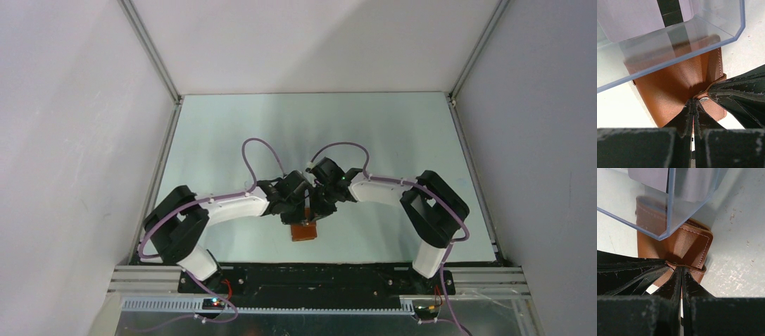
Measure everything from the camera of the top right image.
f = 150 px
Question: Compute the distance along the gripper's forward axis from the finger tips to the silver snap seen at (704, 99). Report lengths in mm.
Answer: 6 mm

Question: How far must the arm move sideways so the gripper is aligned with the silver snap seen at (704, 99), in mm?
Answer: 11 mm to the right

